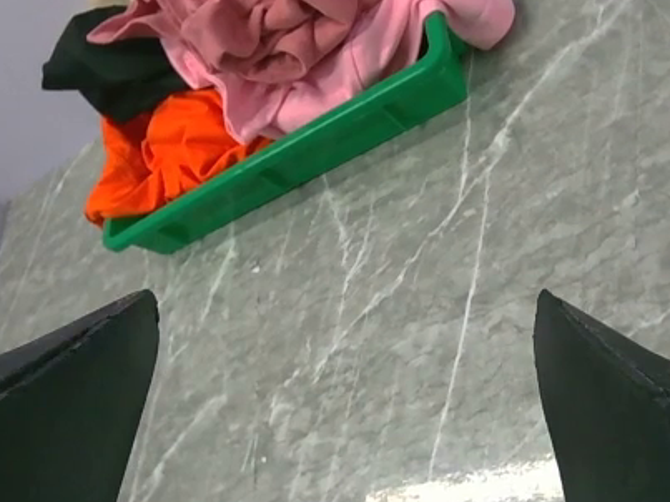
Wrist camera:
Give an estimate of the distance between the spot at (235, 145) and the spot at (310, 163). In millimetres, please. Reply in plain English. Best guess: 64 mm.
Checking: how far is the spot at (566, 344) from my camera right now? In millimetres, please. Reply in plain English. The camera is 124 mm from the spot at (566, 344).
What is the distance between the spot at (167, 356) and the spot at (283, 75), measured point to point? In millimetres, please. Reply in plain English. About 272 mm, straight-line.
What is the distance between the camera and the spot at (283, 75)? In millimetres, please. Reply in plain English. It's about 491 mm away.
